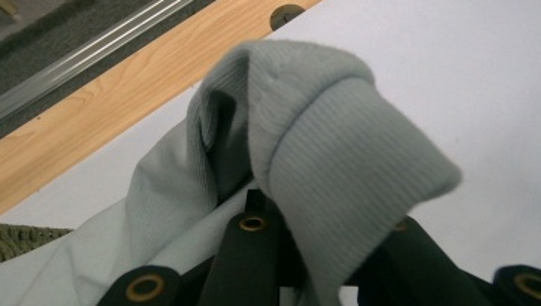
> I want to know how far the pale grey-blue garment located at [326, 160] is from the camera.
7 cm
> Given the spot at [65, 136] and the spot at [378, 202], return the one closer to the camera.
the spot at [378, 202]
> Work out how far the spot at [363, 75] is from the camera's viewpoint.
7 cm
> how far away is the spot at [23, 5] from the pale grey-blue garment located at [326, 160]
151 cm
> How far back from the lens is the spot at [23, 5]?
115 cm
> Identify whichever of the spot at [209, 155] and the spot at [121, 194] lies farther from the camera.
the spot at [121, 194]
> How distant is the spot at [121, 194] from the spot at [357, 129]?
33 cm
